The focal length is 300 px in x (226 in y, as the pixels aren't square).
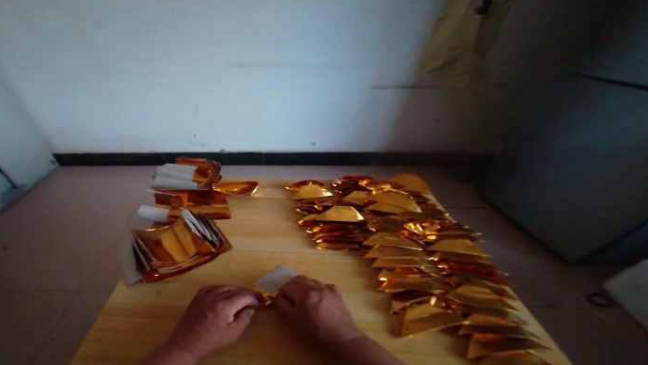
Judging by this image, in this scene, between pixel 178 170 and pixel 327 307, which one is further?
pixel 178 170

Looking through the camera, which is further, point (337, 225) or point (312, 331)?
point (337, 225)

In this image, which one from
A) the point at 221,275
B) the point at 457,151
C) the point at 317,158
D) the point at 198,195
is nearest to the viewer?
the point at 221,275

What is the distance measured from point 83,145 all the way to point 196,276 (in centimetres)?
157.2

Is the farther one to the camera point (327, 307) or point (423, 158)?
point (423, 158)

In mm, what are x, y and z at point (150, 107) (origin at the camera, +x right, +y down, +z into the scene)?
(-899, -532, 1408)

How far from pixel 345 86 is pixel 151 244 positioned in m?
1.470

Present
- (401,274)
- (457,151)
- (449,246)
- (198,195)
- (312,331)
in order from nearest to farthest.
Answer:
(312,331), (401,274), (449,246), (198,195), (457,151)

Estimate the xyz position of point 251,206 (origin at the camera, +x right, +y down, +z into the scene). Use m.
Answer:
(-0.157, 0.071, 0.635)

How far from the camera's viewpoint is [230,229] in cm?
56.0

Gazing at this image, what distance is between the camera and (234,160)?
1.819m

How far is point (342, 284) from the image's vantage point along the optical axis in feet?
1.539

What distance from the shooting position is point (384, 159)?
6.517 feet

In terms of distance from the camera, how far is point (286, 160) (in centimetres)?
189.1

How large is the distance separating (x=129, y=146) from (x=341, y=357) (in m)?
1.686

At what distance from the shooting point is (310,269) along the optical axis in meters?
0.487

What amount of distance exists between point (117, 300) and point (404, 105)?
168.8 centimetres

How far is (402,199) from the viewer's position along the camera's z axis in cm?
66.0

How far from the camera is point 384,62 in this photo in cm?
154.5

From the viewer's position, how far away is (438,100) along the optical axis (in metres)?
1.698

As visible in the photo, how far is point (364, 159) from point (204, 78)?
1.122 meters

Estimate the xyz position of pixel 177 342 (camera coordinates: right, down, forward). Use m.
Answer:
(-0.166, 0.248, 0.304)

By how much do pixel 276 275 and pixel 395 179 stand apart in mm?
424
